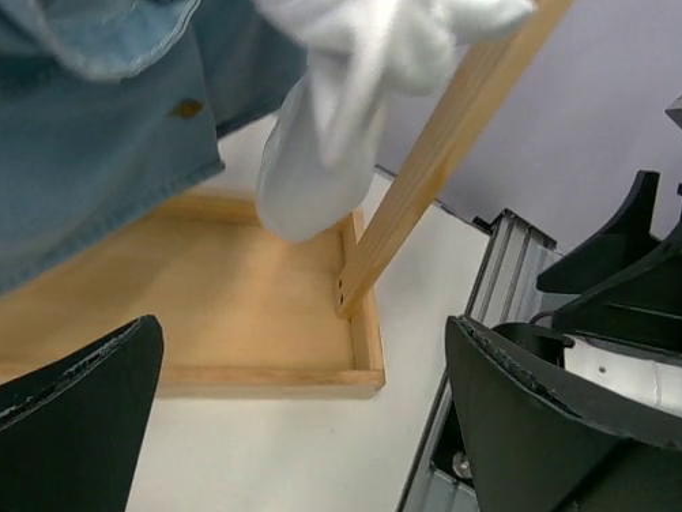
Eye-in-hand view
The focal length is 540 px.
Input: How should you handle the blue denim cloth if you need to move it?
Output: Pinch a fold of the fabric firmly and lift it slowly so it doesn't snag on the wooden frame.
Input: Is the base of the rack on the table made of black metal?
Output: No, the base is made of light-coloured wood.
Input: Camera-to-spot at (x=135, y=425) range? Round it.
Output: Estimated at 13 cm.
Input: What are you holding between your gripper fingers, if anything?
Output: Nothing.
